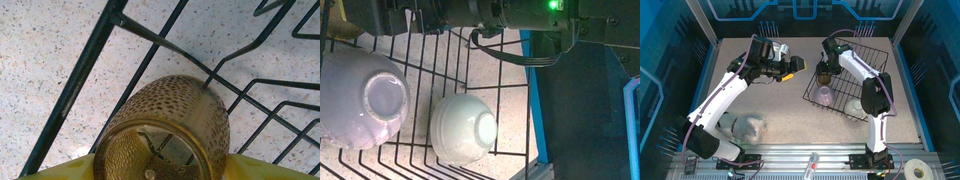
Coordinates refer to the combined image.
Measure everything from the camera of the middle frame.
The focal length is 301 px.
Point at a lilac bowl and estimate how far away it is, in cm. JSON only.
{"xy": [362, 99], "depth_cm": 28.7}
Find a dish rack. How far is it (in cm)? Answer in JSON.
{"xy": [420, 64], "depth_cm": 45.2}
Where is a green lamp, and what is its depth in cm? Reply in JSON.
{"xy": [553, 5], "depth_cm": 19.5}
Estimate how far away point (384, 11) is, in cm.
22.8
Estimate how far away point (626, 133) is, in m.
0.679
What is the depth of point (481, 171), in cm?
57.0
